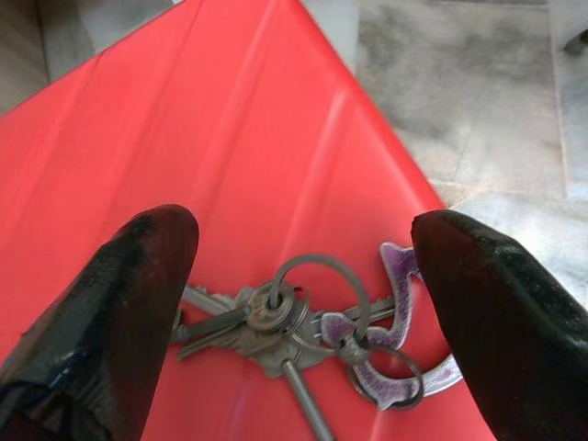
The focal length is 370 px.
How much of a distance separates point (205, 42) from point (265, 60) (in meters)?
0.040

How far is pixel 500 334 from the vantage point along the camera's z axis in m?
0.065

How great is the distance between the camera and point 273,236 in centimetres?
14.5

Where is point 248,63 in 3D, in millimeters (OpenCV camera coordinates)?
(-18, -73, 179)

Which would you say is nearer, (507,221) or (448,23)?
(507,221)

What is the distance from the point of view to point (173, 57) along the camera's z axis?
196 mm

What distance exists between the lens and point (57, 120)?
8.27 inches

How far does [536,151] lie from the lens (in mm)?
554

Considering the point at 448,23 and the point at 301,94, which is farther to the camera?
the point at 448,23

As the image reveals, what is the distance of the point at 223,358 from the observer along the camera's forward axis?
5.30 inches

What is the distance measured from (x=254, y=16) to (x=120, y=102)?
0.276ft

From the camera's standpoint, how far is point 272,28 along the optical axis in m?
0.182

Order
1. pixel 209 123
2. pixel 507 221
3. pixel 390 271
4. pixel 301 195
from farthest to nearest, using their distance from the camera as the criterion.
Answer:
1. pixel 507 221
2. pixel 209 123
3. pixel 301 195
4. pixel 390 271

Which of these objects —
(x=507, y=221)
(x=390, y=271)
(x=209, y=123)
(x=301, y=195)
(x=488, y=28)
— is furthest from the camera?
(x=488, y=28)

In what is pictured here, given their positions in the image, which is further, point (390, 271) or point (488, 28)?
point (488, 28)

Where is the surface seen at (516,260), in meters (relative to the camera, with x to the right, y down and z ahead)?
(0.042, 0.008, 0.065)

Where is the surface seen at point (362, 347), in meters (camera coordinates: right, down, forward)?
(0.024, 0.042, 0.113)

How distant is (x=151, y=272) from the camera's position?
68 millimetres

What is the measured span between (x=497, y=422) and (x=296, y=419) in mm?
70

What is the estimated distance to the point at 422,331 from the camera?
0.370 ft

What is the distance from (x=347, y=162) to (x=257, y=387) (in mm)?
89

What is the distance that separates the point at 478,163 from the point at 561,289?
58.1 centimetres

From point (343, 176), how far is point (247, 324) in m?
0.066
